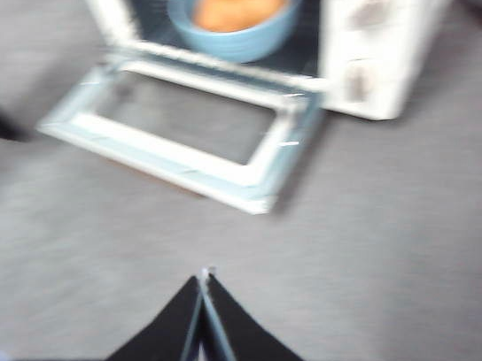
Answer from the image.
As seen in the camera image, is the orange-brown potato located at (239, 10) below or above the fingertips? In the camera image, the orange-brown potato located at (239, 10) is above the fingertips.
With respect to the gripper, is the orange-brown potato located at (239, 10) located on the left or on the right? Confirmed: right.
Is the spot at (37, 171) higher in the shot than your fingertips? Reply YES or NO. YES.
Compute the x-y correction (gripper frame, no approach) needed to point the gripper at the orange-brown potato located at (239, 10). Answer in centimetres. It's 3.2 cm to the right and 10.8 cm up.
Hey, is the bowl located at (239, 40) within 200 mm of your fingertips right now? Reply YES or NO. NO
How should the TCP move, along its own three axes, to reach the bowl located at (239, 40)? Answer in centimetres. In the tool frame, the offset from the fingertips to the bowl located at (239, 40) is 3.2 cm to the right, 8.3 cm up and 28.1 cm forward.
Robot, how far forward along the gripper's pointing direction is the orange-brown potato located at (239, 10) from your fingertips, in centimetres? The orange-brown potato located at (239, 10): 29.4 cm.
